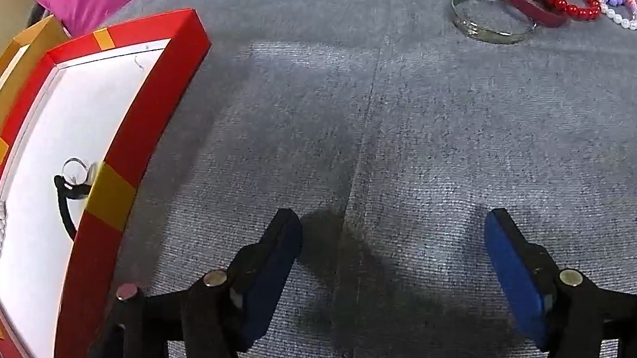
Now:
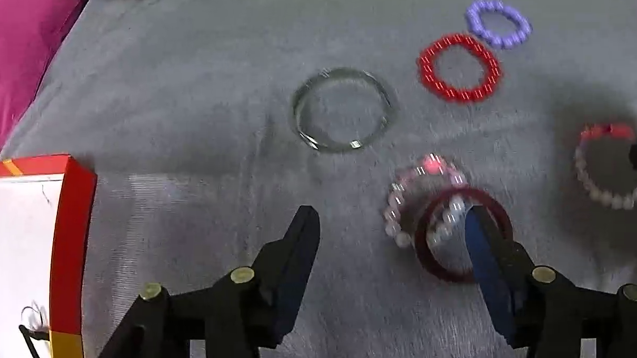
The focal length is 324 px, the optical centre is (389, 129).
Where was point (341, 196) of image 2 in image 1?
[485, 74]
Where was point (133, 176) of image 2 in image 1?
[257, 43]
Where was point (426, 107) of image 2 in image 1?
[553, 27]
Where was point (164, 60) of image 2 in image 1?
out of view
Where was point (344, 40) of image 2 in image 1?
out of view
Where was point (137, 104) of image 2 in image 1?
out of view
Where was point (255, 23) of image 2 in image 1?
out of view
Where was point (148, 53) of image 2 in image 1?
out of view
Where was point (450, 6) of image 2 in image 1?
out of view
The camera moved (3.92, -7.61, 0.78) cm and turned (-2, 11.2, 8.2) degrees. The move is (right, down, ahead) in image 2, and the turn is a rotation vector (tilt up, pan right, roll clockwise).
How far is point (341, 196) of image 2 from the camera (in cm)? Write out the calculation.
Same point in image 1: (485, 74)
Lens distortion: small
With the camera's turn undone = (485, 74) rotated by (2, -11.2, -8.2) degrees = (410, 56)
Disparity in y = 56 − 196 = -140 px
Pixels from centre = 56 − 129 = -73 px
Depth = (focal length × move down − pixels from centre × move ahead) / disparity = (324 × (-7.61) − (-73) × 0.78) / (-140) = (-2465.64 − (-56.94)) / (-140) = -2408.7 / (-140) = 17.2 cm
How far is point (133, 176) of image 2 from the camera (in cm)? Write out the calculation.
Same point in image 1: (257, 43)
Lens distortion: too large to triangulate
Estimated depth ≈ 16.3 cm
